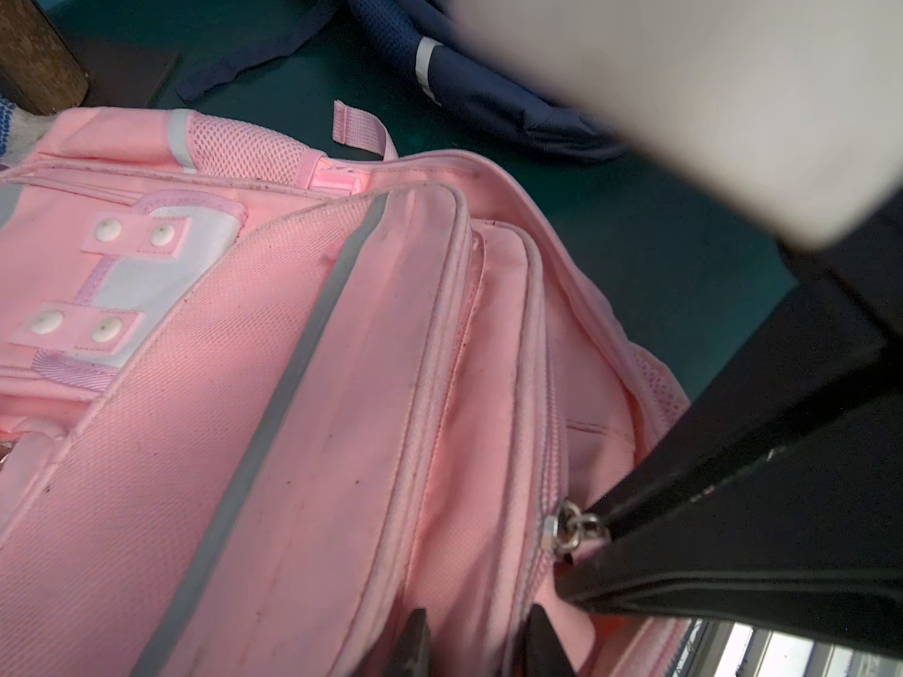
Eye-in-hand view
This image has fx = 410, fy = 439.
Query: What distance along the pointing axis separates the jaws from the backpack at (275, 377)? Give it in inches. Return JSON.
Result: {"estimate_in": 2.4}
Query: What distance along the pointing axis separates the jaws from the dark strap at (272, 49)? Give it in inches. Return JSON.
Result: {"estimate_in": 13.6}
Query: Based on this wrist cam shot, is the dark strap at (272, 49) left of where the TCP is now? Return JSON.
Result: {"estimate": true}
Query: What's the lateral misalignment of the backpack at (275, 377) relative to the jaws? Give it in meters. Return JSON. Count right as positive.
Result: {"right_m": -0.070}
